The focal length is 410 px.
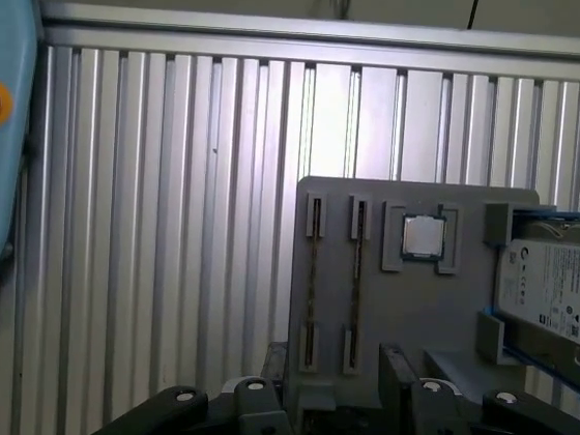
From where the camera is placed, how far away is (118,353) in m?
0.357

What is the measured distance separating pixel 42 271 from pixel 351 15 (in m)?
0.347

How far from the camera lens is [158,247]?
35.5 centimetres

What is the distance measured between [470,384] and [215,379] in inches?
8.24

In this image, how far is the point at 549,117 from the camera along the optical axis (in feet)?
1.126

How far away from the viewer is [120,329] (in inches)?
14.03

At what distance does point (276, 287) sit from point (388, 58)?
0.218 metres

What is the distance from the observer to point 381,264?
341mm

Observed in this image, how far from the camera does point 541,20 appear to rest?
347 millimetres

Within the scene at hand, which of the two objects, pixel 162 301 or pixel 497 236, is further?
pixel 162 301

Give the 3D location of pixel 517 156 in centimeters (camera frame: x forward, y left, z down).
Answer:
(34.3, -19.5, -5.2)

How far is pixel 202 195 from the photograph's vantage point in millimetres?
352

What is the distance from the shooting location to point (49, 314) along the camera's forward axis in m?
0.358

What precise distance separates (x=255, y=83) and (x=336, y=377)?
260 mm

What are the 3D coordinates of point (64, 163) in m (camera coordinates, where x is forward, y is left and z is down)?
(0.355, 0.192, -0.046)

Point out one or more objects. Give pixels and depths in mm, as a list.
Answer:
- ram (355,286): 342 mm
- grey fixture plate (460,317): 341 mm
